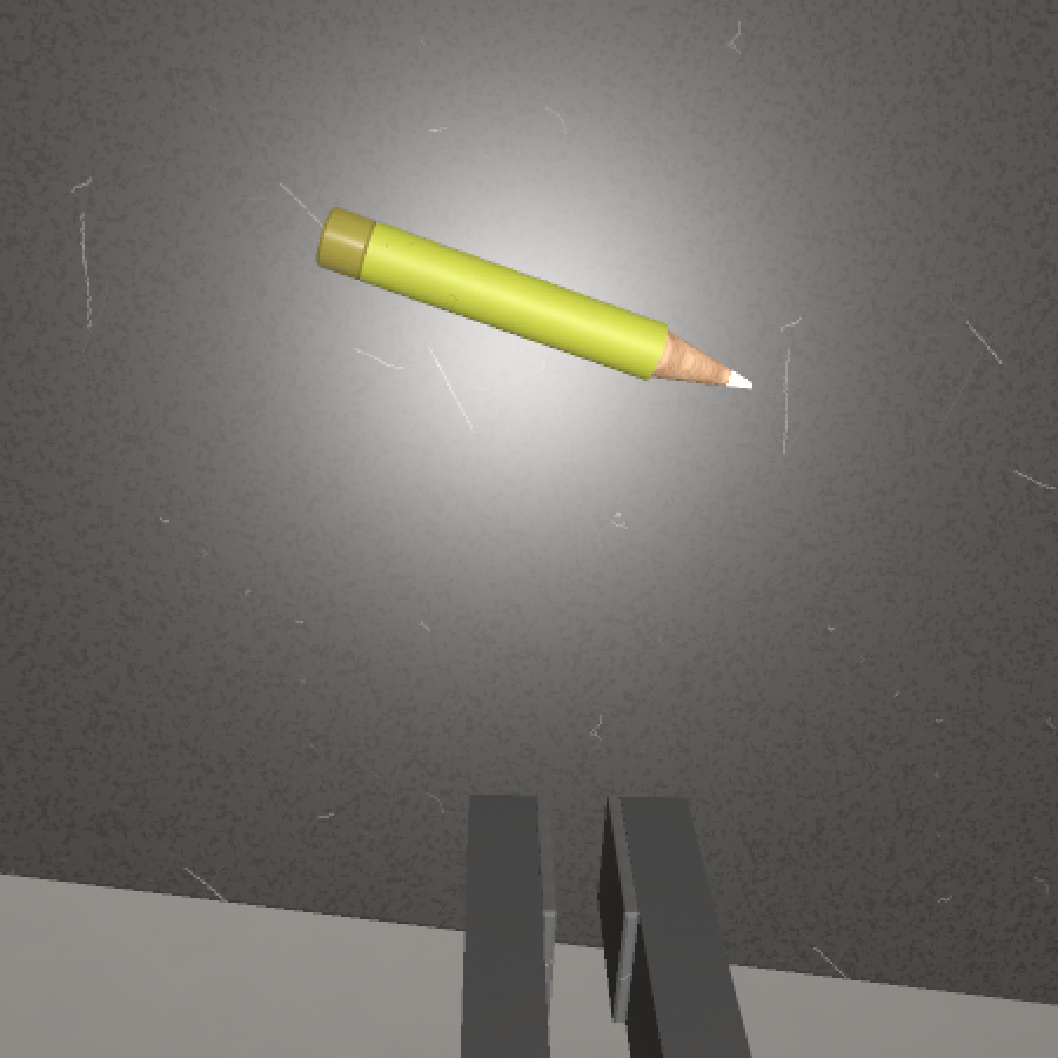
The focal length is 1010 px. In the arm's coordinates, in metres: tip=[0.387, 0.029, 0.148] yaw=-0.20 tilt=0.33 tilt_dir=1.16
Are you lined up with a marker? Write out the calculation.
Marker: at (511, 302)
Where the gripper would land: (469, 549)
Error right in the image ≈ 0.010 m
Error up in the image ≈ 0.073 m
Image right, in the arm's axes = (cos(yaw), sin(yaw)) = (cos(-0.20), sin(-0.20)) = (0.980, -0.199)
Image up, in the arm's axes = (-sin(yaw), cos(yaw)) = (0.199, 0.980)
Move = error right * image right + error up * image up = 0.010 * (0.980, -0.199) + 0.073 * (0.199, 0.980) = (0.024, 0.070) m
Goal = tip + move = (0.387, 0.029) + (0.024, 0.070) = (0.411, 0.099) m
Length of the move = sqrt(0.024^2 + 0.070^2) = 0.074 m
Lined up (within 0.02 m)? 0.074 >= 0.02, so no
